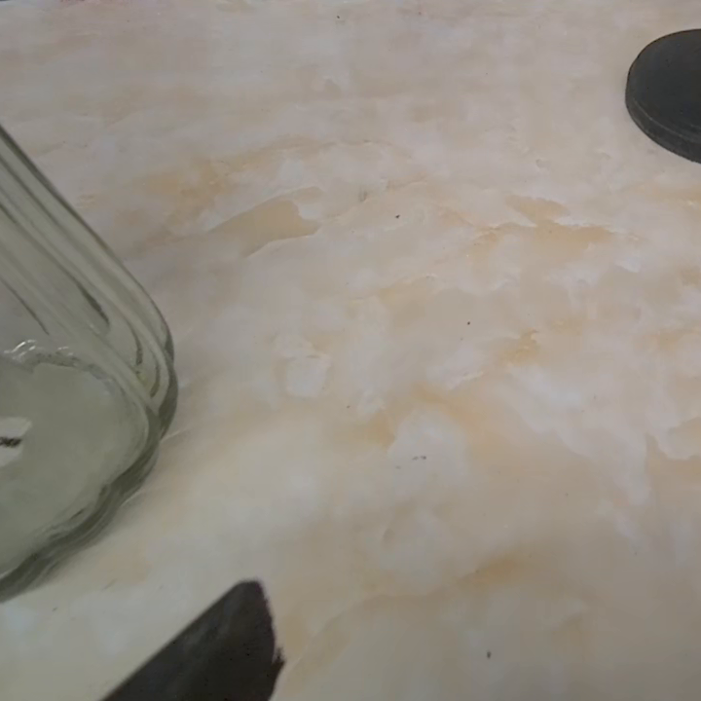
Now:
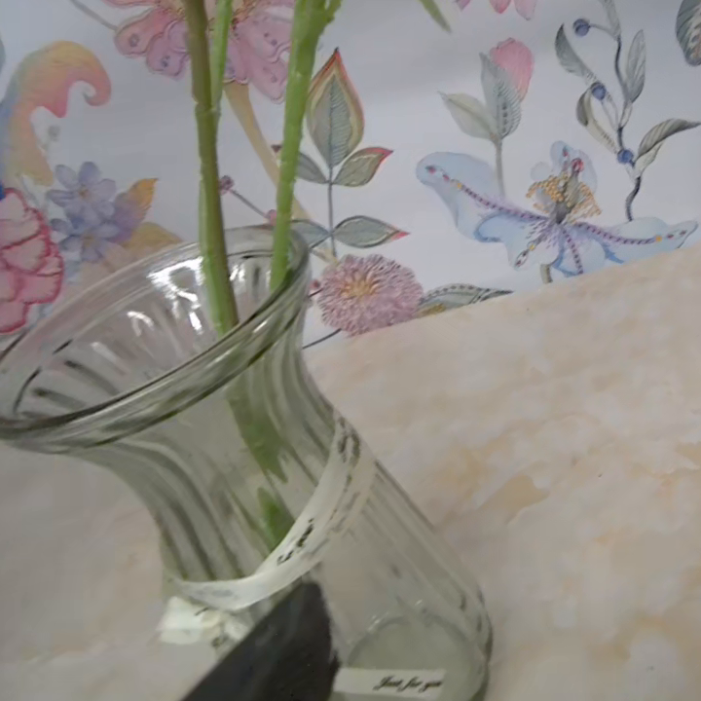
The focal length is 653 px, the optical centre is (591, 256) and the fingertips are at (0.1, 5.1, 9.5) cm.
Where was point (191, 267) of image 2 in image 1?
out of view
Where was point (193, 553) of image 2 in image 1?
out of view
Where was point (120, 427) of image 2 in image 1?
out of view
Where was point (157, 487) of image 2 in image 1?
out of view
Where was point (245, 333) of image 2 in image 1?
out of view
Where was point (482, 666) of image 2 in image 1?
[146, 435]
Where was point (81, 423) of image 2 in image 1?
out of view
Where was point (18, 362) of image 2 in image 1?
out of view
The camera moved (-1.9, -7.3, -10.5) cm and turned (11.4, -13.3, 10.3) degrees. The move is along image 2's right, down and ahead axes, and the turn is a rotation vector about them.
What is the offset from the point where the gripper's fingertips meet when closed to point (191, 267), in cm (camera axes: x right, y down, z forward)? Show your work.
Match in image 1: out of view, so can't triangulate
Depth ≈ 24.2 cm
Right of the camera = (x - centre x) × depth / focal length = (191 - 591) × 24.2 / 653 = -14.8 cm
Down from the camera = (y - centre y) × depth / focal length = (267 - 256) × 24.2 / 653 = 0.4 cm
Offset = (right, down, depth) - fingertips = (-14.8, 0.4, 24.2) - (0.1, 5.1, 9.5) = (-14.9, -4.7, 14.7) cm
Between the fingers? no
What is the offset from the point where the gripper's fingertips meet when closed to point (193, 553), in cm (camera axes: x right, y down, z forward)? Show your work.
Match in image 1: out of view, so can't triangulate
Depth ≈ 21.3 cm
Right of the camera ≈ -13.0 cm
Down from the camera ≈ 9.0 cm
Offset = (right, down, depth) - fingertips = (-13.0, 9.0, 21.3) - (0.1, 5.1, 9.5) = (-13.1, 3.9, 11.8) cm
Between the fingers? no
